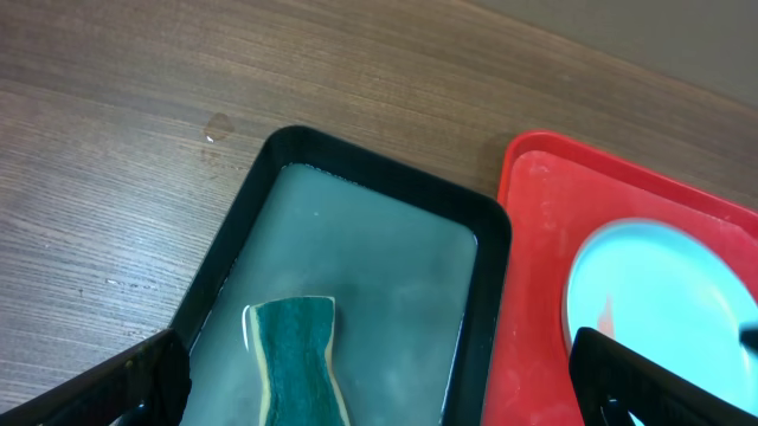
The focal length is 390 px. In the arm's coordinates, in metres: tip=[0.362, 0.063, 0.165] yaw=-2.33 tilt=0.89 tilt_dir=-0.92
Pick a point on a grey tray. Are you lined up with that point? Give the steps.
Grey tray: at (379, 247)
Going straight down, the gripper lands at: (328, 369)
Offset right in the image ≈ 0.035 m
Offset up in the image ≈ 0.088 m
Image right, in the arm's axes = (cos(yaw), sin(yaw)) = (cos(-2.33), sin(-2.33)) = (-0.688, -0.725)
Image up, in the arm's axes = (-sin(yaw), cos(yaw)) = (0.725, -0.688)
Move = offset right × image right + offset up × image up = 0.035 × (-0.688, -0.725) + 0.088 × (0.725, -0.688) = (0.040, -0.086) m
Goal = tip + move = (0.362, 0.063) + (0.040, -0.086) = (0.402, -0.023) m
Length of the move = √(0.040² + (-0.086)²) = 0.095 m
Lined up (within 0.02 m)? 0.095 ≥ 0.02, so no
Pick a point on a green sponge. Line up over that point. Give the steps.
Green sponge: at (296, 362)
Going straight down, the gripper lands at: (328, 369)
Offset right in the image ≈ -0.019 m
Offset up in the image ≈ 0.004 m
Image right, in the arm's axes = (cos(yaw), sin(yaw)) = (cos(-2.33), sin(-2.33)) = (-0.688, -0.725)
Image up, in the arm's axes = (-sin(yaw), cos(yaw)) = (0.725, -0.688)
Move = offset right × image right + offset up × image up = -0.019 × (-0.688, -0.725) + 0.004 × (0.725, -0.688) = (0.016, 0.011) m
Goal = tip + move = (0.362, 0.063) + (0.016, 0.011) = (0.378, 0.074) m
Length of the move = √(0.016² + 0.011²) = 0.019 m
Already lined up (within 0.02 m)? 0.019 < 0.02, so yes
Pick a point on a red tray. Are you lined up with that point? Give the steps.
Red tray: at (539, 260)
Going straight down, the gripper lands at: (328, 369)
Offset right in the image ≈ 0.171 m
Offset up in the image ≈ 0.087 m
Image right, in the arm's axes = (cos(yaw), sin(yaw)) = (cos(-2.33), sin(-2.33)) = (-0.688, -0.725)
Image up, in the arm's axes = (-sin(yaw), cos(yaw)) = (0.725, -0.688)
Move = offset right × image right + offset up × image up = 0.171 × (-0.688, -0.725) + 0.087 × (0.725, -0.688) = (-0.055, -0.184) m
Goal = tip + move = (0.362, 0.063) + (-0.055, -0.184) = (0.307, -0.121) m
Length of the move = √((-0.055)² + (-0.184)²) = 0.192 m
Lined up (within 0.02 m)? 0.192 ≥ 0.02, so no
